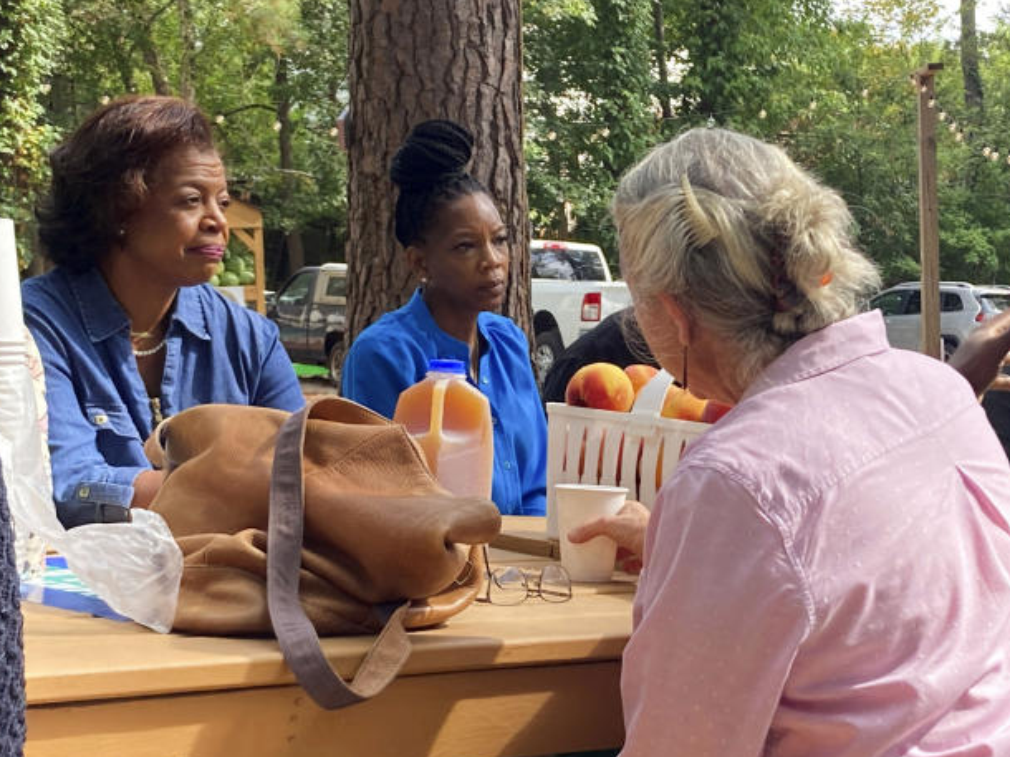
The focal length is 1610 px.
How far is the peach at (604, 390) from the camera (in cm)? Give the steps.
Endpoints: (566, 391), (635, 391)
Real span ≈ 11.7 cm
Apparent span = 635 - 566 = 69 px
Distance = focal length * real span / apparent span = 1610 * 11.7 / 69 = 273.0 cm
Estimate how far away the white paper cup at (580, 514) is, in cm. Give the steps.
Endpoints: (590, 484), (590, 583)
Real span ≈ 15.4 cm
Apparent span = 583 - 484 = 99 px
Distance = focal length * real span / apparent span = 1610 * 15.4 / 99 = 250.4 cm
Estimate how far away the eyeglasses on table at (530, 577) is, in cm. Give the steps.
Endpoints: (485, 576), (573, 587)
Real span ≈ 13.6 cm
Apparent span = sqrt((573 - 485)^2 + (587 - 576)^2) = 89 px
Distance = focal length * real span / apparent span = 1610 * 13.6 / 89 = 246.0 cm
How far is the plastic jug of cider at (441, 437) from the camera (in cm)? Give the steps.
Endpoints: (414, 384), (491, 499)
Real span ≈ 20.1 cm
Apparent span = sqrt((491 - 414)^2 + (499 - 384)^2) = 138 px
Distance = focal length * real span / apparent span = 1610 * 20.1 / 138 = 234.5 cm
